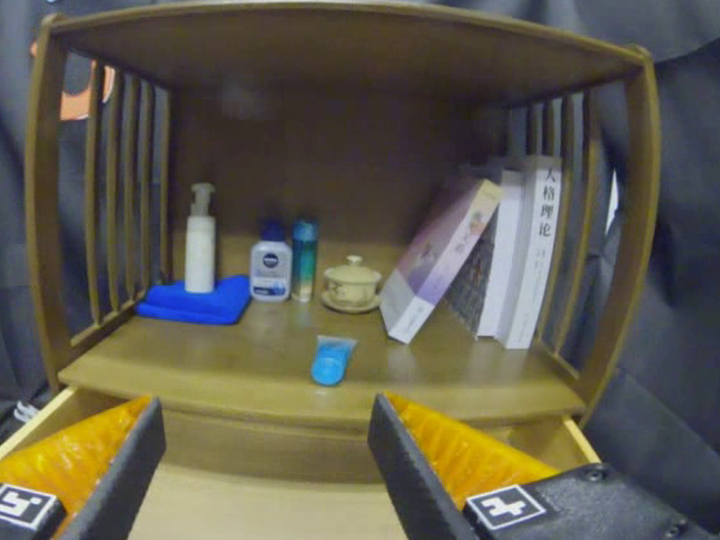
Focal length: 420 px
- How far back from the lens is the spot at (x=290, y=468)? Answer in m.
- ~0.393 metres
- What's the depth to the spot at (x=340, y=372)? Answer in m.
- ~0.392 metres
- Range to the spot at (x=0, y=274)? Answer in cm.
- ~90.0 centimetres
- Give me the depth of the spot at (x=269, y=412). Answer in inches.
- ~13.1 inches
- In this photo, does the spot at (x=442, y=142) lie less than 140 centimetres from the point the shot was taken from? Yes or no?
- yes
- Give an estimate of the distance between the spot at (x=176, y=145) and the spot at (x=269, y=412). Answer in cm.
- ~48.2 centimetres
